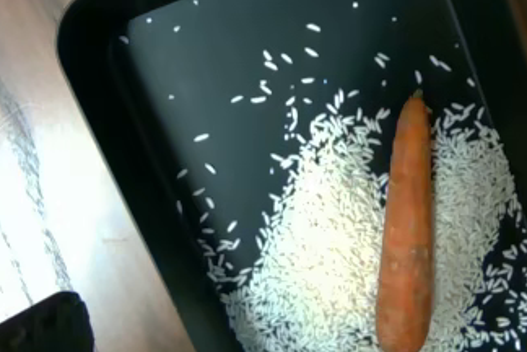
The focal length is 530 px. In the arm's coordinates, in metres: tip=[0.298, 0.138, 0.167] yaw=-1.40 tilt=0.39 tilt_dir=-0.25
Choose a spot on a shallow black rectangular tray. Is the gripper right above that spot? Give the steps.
Shallow black rectangular tray: pixel (152, 75)
Going straight down, the gripper lands at: (274, 163)
Offset right in the image ≈ -0.058 m
Offset up in the image ≈ 0.044 m
Image right, in the arm's axes = (cos(yaw), sin(yaw)) = (cos(-1.40), sin(-1.40)) = (0.170, -0.985)
Image up, in the arm's axes = (-sin(yaw), cos(yaw)) = (0.985, 0.170)
Move = offset right × image right + offset up × image up = -0.058 × (0.170, -0.985) + 0.044 × (0.985, 0.170) = (0.033, 0.065) m
Target = tip + move = (0.298, 0.138) + (0.033, 0.065) = (0.331, 0.203) m
Length of the move = √(0.033² + 0.065²) = 0.073 m
Lined up (within 0.02 m)? 0.073 ≥ 0.02, so no
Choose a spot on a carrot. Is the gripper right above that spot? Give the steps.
Carrot: pixel (407, 263)
Going straight down, the gripper lands at: (274, 163)
Offset right in the image ≈ 0.062 m
Offset up in the image ≈ -0.045 m
Image right, in the arm's axes = (cos(yaw), sin(yaw)) = (cos(-1.40), sin(-1.40)) = (0.170, -0.985)
Image up, in the arm's axes = (-sin(yaw), cos(yaw)) = (0.985, 0.170)
Move = offset right × image right + offset up × image up = 0.062 × (0.170, -0.985) + (-0.045) × (0.985, 0.170) = (-0.034, -0.069) m
Target = tip + move = (0.298, 0.138) + (-0.034, -0.069) = (0.264, 0.069) m
Length of the move = √((-0.034)² + (-0.069)²) = 0.077 m
Lined up (within 0.02 m)? 0.077 ≥ 0.02, so no
